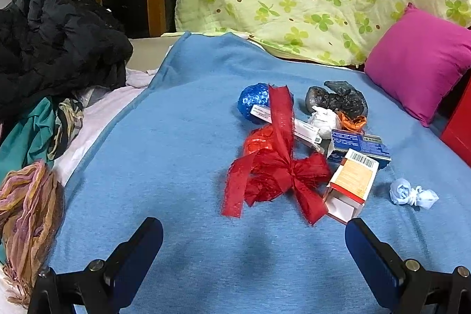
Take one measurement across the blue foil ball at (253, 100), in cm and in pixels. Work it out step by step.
Real span ≈ 6.7 cm
Edge pixels: (240, 112), (269, 86)
Span in the image = sqrt((269 - 240)^2 + (112 - 86)^2) = 39 px
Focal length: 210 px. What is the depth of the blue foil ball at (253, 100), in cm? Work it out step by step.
Depth = focal length * real span / span in the image = 210 * 6.7 / 39 = 36.1 cm
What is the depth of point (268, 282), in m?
0.184
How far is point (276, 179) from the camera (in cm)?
24.4
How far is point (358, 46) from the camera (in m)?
0.771
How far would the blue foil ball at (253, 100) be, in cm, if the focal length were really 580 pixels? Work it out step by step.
Depth = focal length * real span / span in the image = 580 * 6.7 / 39 = 99.6 cm
